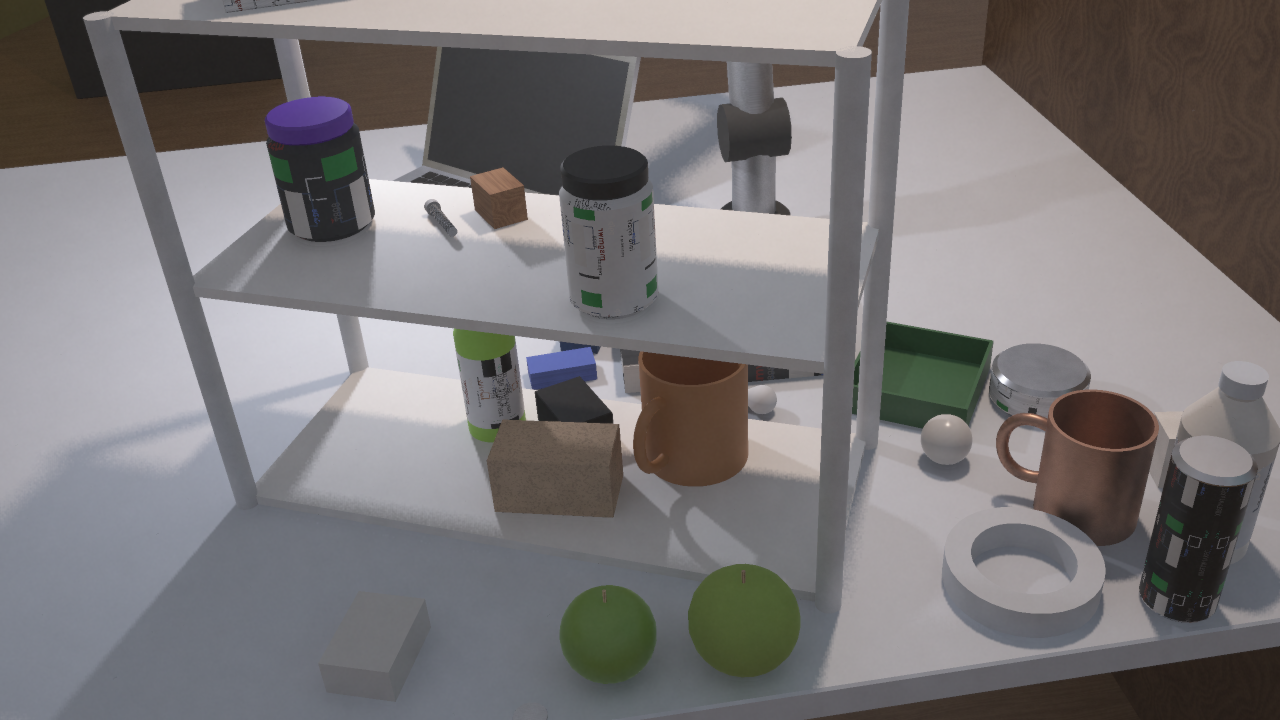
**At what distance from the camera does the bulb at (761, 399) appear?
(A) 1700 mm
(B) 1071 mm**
(B)

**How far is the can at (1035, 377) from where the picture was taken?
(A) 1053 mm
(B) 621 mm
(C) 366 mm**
(A)

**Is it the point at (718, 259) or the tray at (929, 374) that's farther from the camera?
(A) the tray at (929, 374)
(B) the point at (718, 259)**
(A)

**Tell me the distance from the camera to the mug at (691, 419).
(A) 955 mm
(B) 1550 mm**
(A)

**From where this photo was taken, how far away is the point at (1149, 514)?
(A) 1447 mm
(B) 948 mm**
(B)

